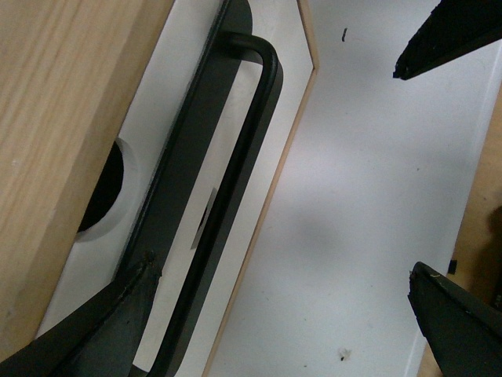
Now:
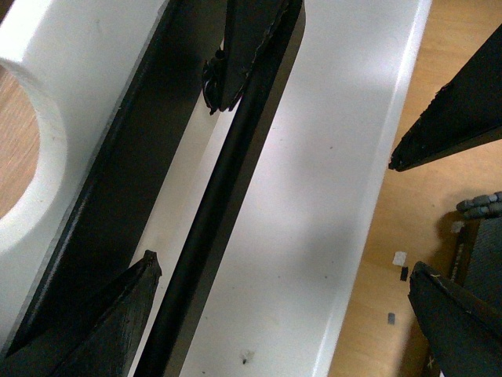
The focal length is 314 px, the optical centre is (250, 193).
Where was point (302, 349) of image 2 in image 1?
[396, 350]
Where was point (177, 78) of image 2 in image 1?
moved
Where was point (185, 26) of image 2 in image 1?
moved
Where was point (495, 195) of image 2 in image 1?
out of view
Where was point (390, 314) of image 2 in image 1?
hidden
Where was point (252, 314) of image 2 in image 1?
[348, 318]
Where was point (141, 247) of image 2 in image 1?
moved
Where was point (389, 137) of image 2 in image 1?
[476, 160]
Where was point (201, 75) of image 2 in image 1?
moved
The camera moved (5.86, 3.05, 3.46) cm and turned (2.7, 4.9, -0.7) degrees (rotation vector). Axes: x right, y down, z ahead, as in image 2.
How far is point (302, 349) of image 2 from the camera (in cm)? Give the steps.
In image 1: (396, 350)
Lens distortion: small
With the camera's turn undone = (396, 350) rotated by (-2.7, -4.9, 0.7) degrees = (366, 365)
Shift in x = 366 - 302 = 64 px
Pixels from centre = 366 - 250 = 116 px
Depth = (focal length * move right - pixels from centre * move ahead) / shift = (314 * 5.86 - 116 * 3.46) / 64 = (1840.04 - 401.36) / 64 = 1438.68 / 64 = 22.5 cm
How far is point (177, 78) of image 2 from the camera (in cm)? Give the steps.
In image 1: it moved, so can't triangulate
Estimated depth ≈ 9.5 cm
